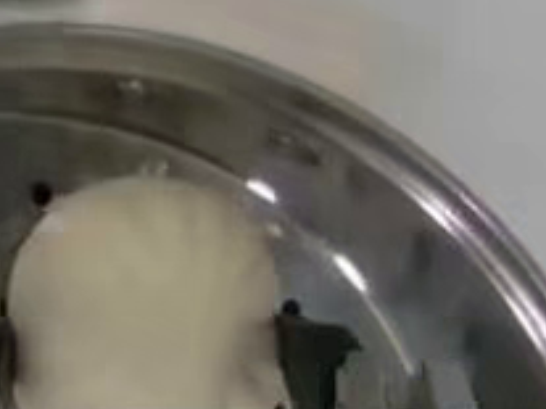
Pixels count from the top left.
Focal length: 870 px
Let me know whether the surface at 399,91 is farther from the camera than 20 cm. True or false? true
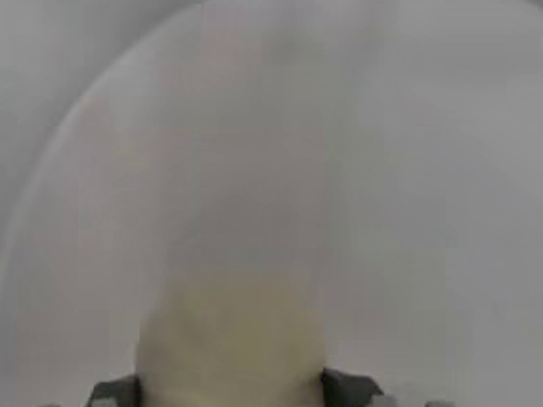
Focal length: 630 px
Let me know whether the surface at 454,132 is farther from the camera than 13 cm. True or false? true
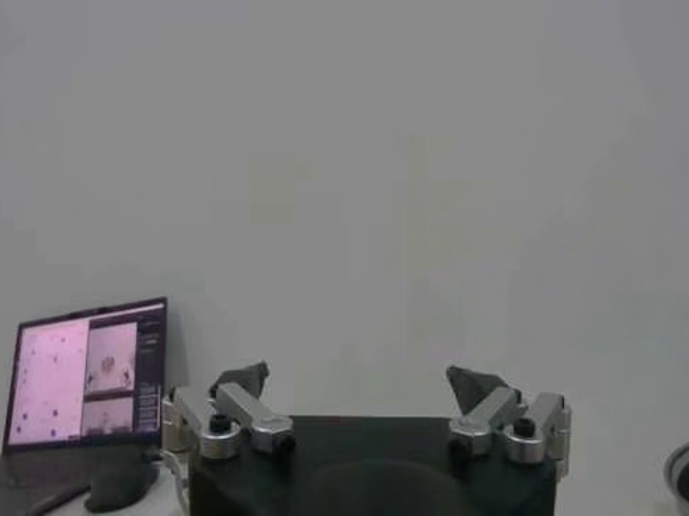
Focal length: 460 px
Let me know whether the surface at 139,28 is farther from the camera than 40 cm. True or false? true
